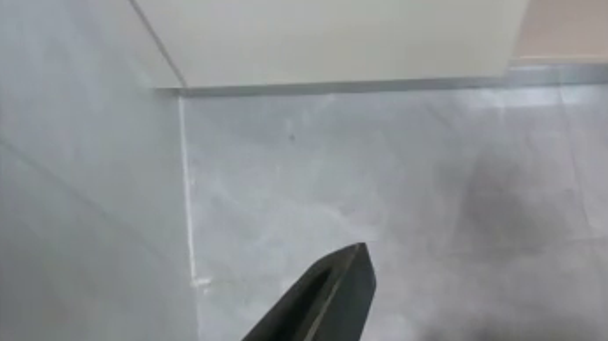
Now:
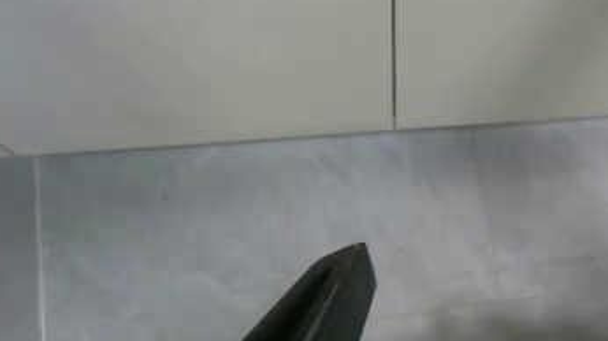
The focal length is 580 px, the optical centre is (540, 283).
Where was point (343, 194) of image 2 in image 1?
[447, 140]
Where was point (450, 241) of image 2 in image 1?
[541, 186]
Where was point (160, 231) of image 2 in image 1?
[289, 167]
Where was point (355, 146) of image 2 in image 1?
[457, 98]
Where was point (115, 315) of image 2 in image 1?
[251, 240]
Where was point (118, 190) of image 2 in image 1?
[251, 129]
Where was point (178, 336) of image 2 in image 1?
[306, 261]
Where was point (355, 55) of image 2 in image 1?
out of view
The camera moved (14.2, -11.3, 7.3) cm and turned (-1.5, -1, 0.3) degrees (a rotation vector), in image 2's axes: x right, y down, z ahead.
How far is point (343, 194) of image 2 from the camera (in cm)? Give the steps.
Match in image 1: (447, 140)
Lens distortion: small
Corrected for the turn = (447, 140) rotated by (1.5, 1, -0.3) degrees = (456, 125)
Parallax in x = 456 - 343 = 113 px
Pixels from centre = 456 - 540 = -84 px
Depth = (focal length * move right - pixels from centre * move ahead) / parallax = (580 * 14.2 - (-84) * 7.3) / 113 = (8236 - (-613.2)) / 113 = 8849.2 / 113 = 78.3 cm
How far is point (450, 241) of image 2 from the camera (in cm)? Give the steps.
Match in image 1: (541, 186)
Lens distortion: small
Corrected for the turn = (541, 186) rotated by (1.5, 1, -0.3) degrees = (551, 170)
Parallax in x = 551 - 450 = 101 px
Pixels from centre = 551 - 540 = 11 px
Depth = (focal length * move right - pixels from centre * move ahead) / parallax = (580 * 14.2 - 11 * 7.3) / 101 = (8236 - 80.3) / 101 = 8155.7 / 101 = 80.7 cm
